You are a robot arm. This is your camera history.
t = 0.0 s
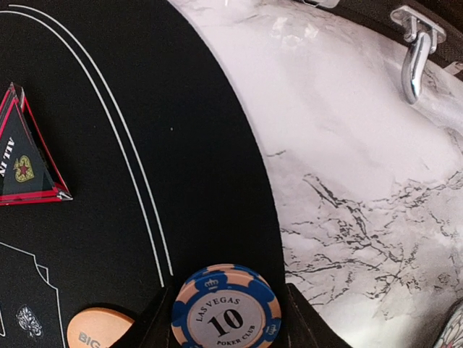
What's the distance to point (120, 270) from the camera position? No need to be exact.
about 9 cm
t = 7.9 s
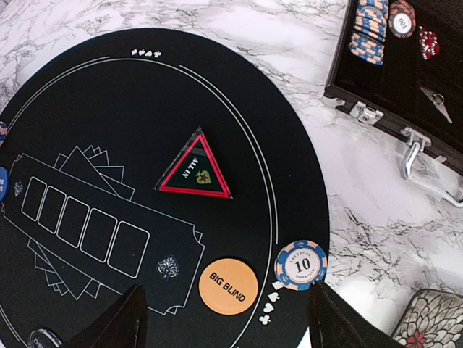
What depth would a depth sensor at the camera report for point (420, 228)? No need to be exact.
about 19 cm
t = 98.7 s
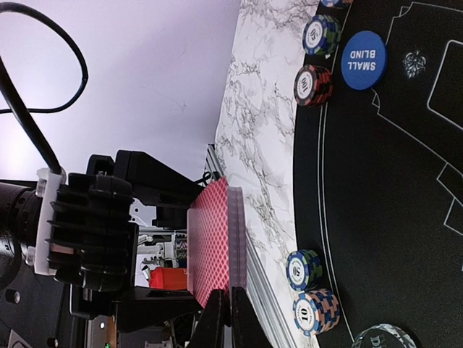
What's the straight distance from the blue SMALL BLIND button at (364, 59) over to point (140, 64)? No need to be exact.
about 51 cm
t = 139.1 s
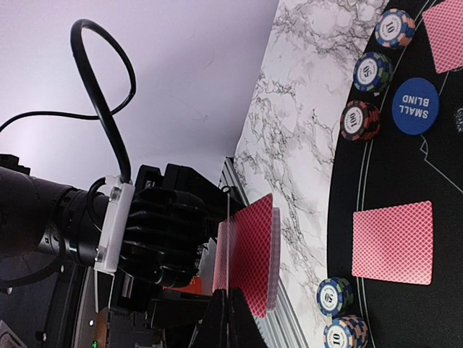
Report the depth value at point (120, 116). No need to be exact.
about 57 cm
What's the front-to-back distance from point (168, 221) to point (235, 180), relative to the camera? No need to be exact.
about 51 cm
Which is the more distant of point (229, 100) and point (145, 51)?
point (229, 100)
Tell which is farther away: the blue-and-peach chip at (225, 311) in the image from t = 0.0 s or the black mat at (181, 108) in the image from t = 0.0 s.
the black mat
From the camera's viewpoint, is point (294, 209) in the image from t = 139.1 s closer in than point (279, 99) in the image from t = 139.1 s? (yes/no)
yes
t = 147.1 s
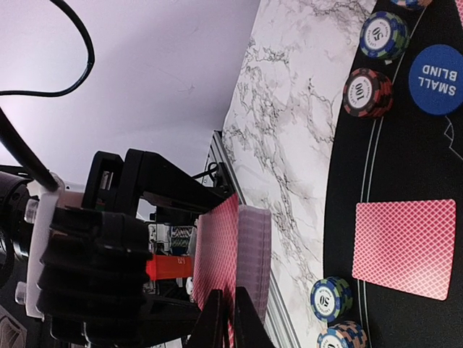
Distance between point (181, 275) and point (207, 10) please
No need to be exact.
about 78 cm
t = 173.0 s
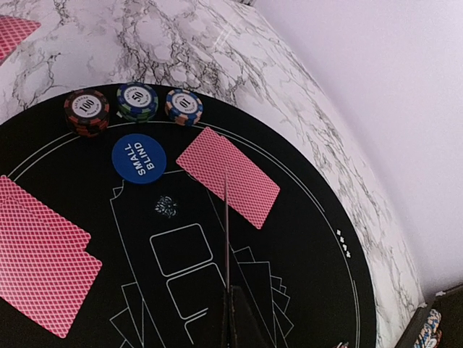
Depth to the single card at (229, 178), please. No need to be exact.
about 25 cm
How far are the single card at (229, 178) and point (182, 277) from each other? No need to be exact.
about 11 cm
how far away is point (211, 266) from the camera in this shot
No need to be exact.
about 19 cm
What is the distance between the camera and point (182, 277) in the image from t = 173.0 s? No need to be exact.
about 18 cm
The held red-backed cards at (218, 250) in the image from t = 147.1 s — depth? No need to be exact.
about 12 cm
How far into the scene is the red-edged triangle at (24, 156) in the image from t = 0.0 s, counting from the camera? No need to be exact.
about 9 cm
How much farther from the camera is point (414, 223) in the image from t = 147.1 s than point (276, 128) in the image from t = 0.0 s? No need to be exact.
3 cm
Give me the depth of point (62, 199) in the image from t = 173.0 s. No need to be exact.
about 16 cm
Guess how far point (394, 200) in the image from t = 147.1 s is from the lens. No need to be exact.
about 15 cm
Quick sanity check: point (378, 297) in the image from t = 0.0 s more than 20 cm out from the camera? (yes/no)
no
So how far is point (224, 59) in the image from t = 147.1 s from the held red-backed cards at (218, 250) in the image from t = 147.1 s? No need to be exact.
about 50 cm
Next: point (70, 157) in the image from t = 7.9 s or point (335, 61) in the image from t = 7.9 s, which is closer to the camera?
point (335, 61) in the image from t = 7.9 s
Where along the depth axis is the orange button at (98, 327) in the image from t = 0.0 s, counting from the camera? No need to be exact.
about 9 cm
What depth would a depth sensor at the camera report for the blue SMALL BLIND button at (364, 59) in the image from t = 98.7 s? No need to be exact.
about 16 cm
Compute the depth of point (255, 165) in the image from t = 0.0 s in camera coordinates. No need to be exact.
about 10 cm
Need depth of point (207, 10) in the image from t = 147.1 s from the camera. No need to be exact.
about 44 cm
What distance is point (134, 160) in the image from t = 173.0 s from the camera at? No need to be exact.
about 20 cm
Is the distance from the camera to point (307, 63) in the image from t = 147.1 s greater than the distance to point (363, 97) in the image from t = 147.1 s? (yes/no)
yes
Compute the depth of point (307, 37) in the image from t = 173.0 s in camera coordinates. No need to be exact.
about 51 cm
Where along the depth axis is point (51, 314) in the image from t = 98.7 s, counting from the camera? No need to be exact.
about 325 cm
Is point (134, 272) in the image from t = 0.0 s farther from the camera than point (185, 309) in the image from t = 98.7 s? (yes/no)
no
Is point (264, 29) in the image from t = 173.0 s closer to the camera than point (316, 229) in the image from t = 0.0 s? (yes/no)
no
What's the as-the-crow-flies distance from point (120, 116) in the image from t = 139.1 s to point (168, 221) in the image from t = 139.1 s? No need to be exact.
about 57 cm
